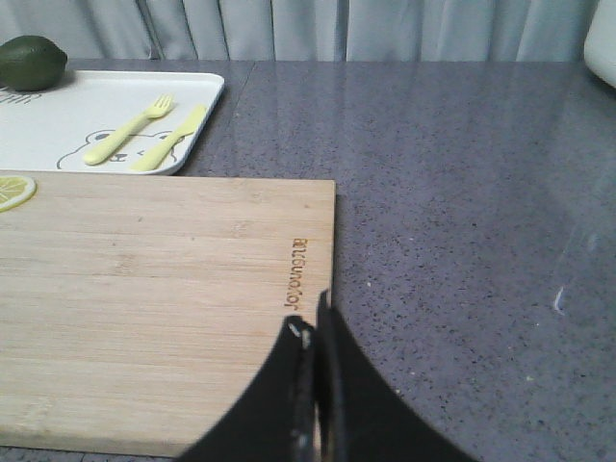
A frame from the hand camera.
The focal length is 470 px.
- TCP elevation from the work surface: 138 millimetres.
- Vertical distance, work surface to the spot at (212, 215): 16 millimetres.
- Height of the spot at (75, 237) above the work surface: 16 millimetres.
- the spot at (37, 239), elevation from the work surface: 16 millimetres.
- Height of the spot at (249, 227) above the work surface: 16 millimetres.
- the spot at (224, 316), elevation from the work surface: 16 millimetres.
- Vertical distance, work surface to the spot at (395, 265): 0 millimetres.
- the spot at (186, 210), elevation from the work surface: 16 millimetres.
